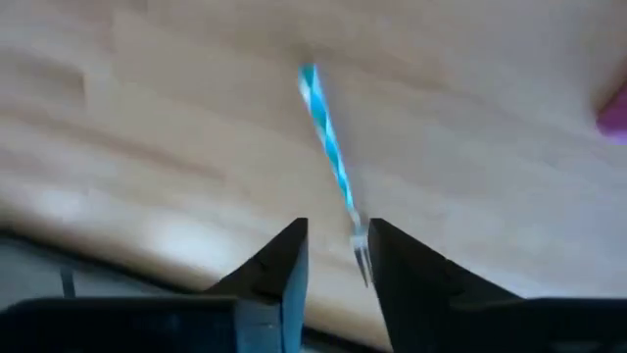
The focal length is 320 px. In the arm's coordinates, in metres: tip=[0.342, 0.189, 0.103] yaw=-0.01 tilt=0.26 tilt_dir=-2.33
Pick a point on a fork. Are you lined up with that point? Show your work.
Fork: at (328, 147)
Going straight down, the gripper lands at: (363, 120)
Offset right in the image ≈ -0.021 m
Offset up in the image ≈ -0.018 m
Image right, in the arm's axes = (cos(yaw), sin(yaw)) = (cos(-0.01), sin(-0.01)) = (1.000, -0.010)
Image up, in the arm's axes = (-sin(yaw), cos(yaw)) = (0.010, 1.000)
Move = offset right × image right + offset up × image up = -0.021 × (1.000, -0.010) + (-0.018) × (0.010, 1.000) = (-0.021, -0.018) m
Target = tip + move = (0.342, 0.189) + (-0.021, -0.018) = (0.321, 0.171) m
Distance to move = √((-0.021)² + (-0.018)²) = 0.028 m
Lined up (within 0.02 m)? 0.028 ≥ 0.02, so no
